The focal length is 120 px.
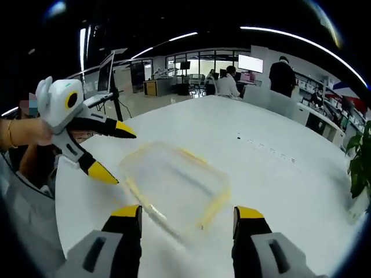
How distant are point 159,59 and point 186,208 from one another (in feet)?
22.00

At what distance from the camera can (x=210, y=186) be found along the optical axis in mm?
234

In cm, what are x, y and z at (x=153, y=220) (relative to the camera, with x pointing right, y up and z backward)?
(-5.5, -12.2, -17.5)

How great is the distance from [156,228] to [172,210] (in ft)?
0.14

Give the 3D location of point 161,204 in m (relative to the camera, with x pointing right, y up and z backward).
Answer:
(-0.043, -0.103, -0.202)

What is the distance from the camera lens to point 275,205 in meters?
0.18

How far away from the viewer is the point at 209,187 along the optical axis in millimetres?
232

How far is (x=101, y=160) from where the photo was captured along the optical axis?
301 millimetres

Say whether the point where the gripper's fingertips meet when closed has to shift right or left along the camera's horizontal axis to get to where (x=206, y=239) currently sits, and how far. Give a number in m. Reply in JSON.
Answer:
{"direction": "right", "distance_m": 0.020}

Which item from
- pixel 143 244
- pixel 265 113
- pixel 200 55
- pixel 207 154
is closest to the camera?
pixel 143 244

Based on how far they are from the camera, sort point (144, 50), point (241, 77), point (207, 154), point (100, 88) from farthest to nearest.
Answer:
1. point (144, 50)
2. point (241, 77)
3. point (100, 88)
4. point (207, 154)

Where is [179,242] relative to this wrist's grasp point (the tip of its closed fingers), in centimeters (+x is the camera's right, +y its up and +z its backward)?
(-2.1, -8.7, -1.7)

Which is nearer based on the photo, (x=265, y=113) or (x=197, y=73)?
(x=265, y=113)

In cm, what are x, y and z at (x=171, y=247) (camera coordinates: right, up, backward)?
(-2.2, -14.8, -13.7)

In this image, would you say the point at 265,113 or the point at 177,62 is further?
the point at 177,62

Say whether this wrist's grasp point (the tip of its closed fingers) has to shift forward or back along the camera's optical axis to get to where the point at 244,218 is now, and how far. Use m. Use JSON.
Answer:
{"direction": "back", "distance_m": 0.053}

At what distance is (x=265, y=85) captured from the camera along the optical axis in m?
3.12

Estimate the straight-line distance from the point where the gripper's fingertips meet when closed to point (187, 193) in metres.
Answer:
0.10

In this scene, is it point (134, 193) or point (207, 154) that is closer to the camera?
point (134, 193)

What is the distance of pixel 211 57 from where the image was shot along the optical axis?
416.7cm

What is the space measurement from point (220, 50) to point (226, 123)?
5.42 meters

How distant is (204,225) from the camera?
0.549 feet

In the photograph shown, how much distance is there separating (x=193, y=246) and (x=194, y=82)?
512.6 centimetres

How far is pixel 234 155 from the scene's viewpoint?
310 millimetres

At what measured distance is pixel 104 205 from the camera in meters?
0.19

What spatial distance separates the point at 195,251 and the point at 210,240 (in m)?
0.03

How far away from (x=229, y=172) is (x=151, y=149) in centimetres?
21.9
